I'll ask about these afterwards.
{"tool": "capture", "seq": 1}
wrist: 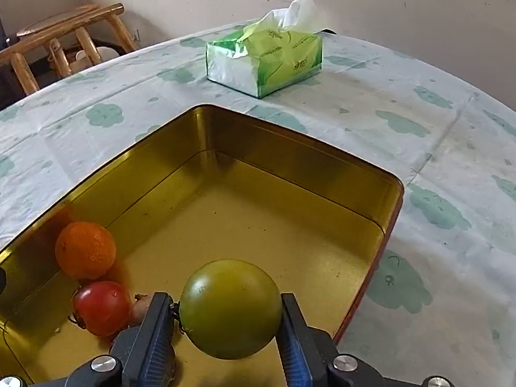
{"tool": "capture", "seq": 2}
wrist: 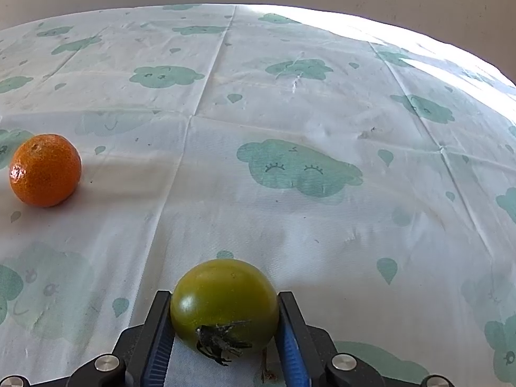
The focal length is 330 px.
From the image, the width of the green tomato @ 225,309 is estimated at 3.5 centimeters.
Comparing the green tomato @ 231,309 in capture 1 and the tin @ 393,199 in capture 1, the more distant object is the tin.
